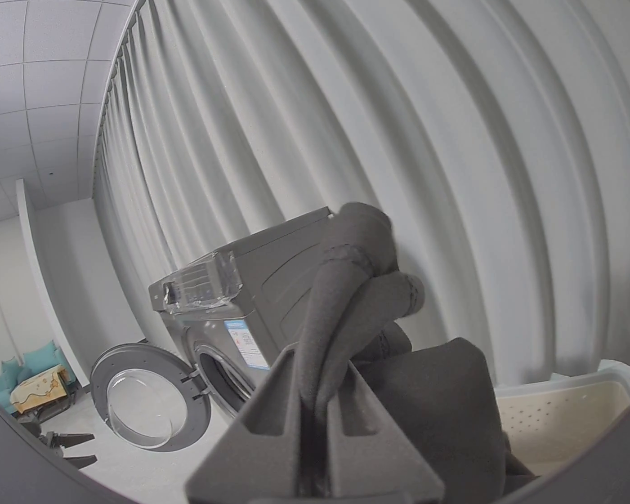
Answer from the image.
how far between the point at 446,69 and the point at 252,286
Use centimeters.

approx. 63.1 cm

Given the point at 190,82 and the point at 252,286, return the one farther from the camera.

the point at 190,82

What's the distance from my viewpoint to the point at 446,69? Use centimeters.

approx. 38.9 cm

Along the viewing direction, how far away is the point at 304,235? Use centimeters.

approx. 58.0 cm

